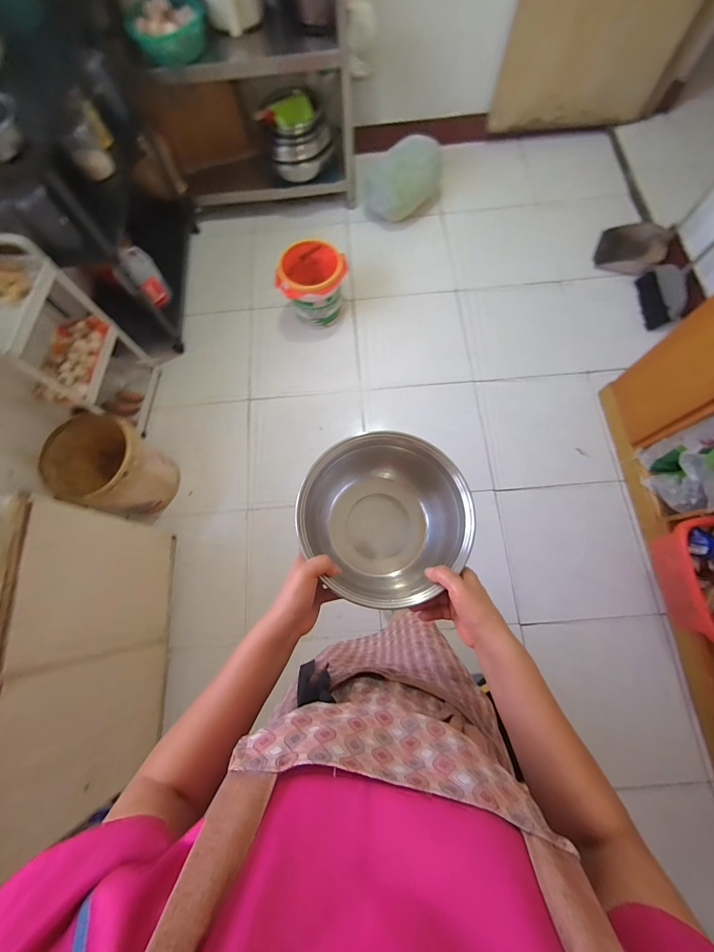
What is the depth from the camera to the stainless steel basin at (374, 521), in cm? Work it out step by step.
Edges: (295, 521), (476, 521)
Real size parallel to the image plane ≈ 26.3 cm
Size in pixels = 476 - 295 = 181 px
Focal length ≈ 360 px
Depth = focal length × real size / size in pixels = 360 × 26.3 / 181 = 52.3 cm
